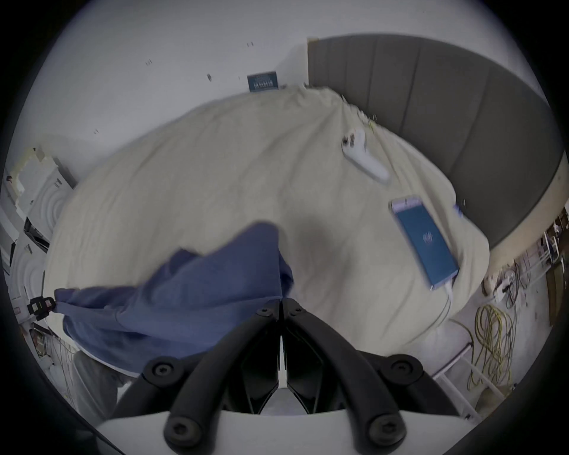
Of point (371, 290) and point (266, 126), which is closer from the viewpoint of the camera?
point (371, 290)

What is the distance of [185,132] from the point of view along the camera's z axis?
49.5cm

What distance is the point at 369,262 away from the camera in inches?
7.70

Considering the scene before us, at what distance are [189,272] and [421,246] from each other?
0.331 m

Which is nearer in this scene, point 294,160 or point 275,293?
point 275,293

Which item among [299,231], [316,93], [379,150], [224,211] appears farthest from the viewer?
[316,93]

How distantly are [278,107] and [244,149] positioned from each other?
0.935ft

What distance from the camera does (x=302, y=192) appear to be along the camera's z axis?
265mm

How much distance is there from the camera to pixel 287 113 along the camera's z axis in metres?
0.444

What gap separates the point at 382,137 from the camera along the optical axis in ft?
1.022

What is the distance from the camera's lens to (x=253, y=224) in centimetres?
24.2

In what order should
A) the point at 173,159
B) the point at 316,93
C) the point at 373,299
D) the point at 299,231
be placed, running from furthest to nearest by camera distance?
the point at 316,93 → the point at 173,159 → the point at 299,231 → the point at 373,299

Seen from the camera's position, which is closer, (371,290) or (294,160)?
(371,290)

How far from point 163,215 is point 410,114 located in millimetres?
566

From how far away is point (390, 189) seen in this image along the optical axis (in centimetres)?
25.5

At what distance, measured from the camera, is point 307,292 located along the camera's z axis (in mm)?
185

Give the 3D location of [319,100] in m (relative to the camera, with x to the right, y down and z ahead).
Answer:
(0.129, -0.467, 0.494)

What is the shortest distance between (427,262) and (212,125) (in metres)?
0.677

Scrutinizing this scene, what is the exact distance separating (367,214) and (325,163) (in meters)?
0.129

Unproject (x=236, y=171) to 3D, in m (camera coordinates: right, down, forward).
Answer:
(-0.096, -0.113, 0.312)

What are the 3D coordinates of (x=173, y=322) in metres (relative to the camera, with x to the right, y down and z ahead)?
(-0.144, 0.122, 0.165)

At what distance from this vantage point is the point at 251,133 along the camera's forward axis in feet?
1.297

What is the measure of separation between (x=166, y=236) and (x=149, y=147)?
56.2 cm
